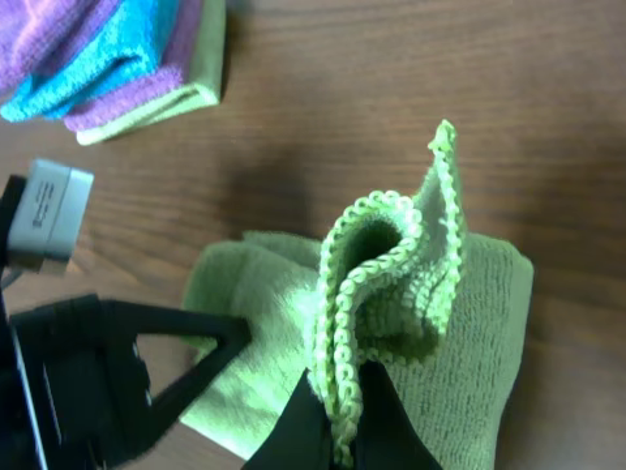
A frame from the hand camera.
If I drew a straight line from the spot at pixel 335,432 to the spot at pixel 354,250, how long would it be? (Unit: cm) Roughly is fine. about 5 cm
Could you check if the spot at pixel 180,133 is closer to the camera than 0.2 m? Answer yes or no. no
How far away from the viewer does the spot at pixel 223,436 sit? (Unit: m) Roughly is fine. about 0.23 m
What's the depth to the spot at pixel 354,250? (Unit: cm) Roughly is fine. about 10 cm
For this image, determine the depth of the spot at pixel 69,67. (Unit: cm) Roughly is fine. about 31 cm
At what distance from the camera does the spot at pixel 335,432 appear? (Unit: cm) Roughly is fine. about 7 cm
